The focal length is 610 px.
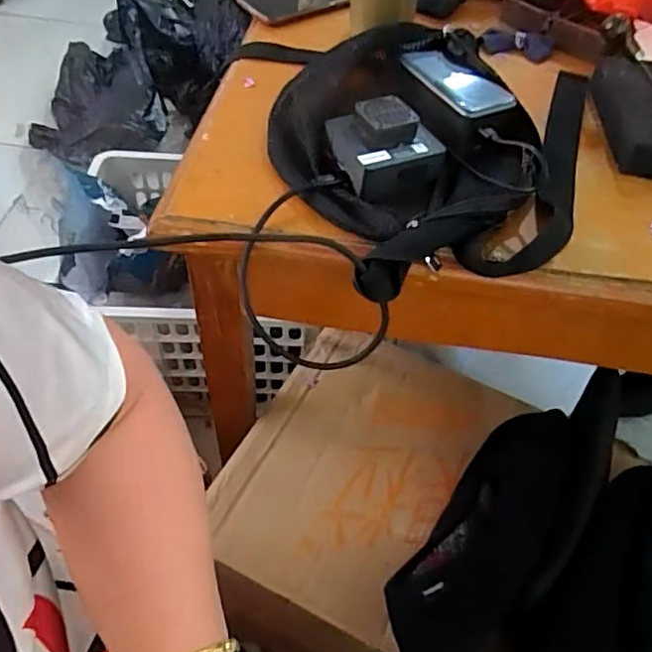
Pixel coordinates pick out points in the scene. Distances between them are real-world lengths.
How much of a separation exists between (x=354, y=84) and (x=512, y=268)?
0.229m

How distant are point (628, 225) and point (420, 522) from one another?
1.096 feet

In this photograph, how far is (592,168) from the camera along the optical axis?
0.527 meters

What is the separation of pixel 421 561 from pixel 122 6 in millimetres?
1542

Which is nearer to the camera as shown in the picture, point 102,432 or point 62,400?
point 62,400

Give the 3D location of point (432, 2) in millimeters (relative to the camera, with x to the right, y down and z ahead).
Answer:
(124, -378, 696)

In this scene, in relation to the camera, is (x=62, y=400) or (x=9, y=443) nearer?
(x=9, y=443)

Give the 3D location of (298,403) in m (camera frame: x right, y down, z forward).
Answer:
(-0.032, 0.088, 0.697)

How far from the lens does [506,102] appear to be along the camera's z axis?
1.608 feet

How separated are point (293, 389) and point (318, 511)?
15.1 cm

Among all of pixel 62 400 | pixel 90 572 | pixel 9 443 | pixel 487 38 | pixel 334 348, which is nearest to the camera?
pixel 9 443

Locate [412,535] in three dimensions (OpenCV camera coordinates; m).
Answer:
(0.083, 0.202, 0.596)

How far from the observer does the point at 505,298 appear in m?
0.458

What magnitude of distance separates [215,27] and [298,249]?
124.4 centimetres

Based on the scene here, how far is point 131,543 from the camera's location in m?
0.302

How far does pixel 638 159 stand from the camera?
50.8 centimetres

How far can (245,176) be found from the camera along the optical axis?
479mm

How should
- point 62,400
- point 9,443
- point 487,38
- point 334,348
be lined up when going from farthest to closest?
point 334,348, point 487,38, point 62,400, point 9,443

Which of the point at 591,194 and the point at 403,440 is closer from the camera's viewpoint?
the point at 591,194

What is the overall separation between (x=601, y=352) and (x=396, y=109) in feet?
0.881

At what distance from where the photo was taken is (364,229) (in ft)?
1.471

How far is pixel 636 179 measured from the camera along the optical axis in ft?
1.703

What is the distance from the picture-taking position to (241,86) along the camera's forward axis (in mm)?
565
